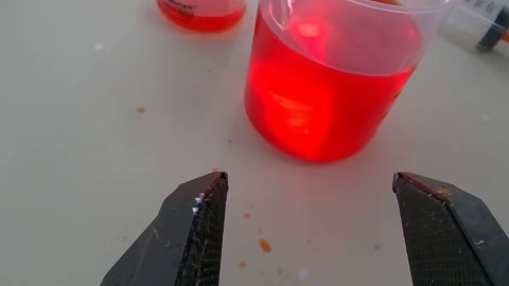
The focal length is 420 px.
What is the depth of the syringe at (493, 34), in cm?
32.6
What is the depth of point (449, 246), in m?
0.07
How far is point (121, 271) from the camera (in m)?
0.07
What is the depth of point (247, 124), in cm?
24.8
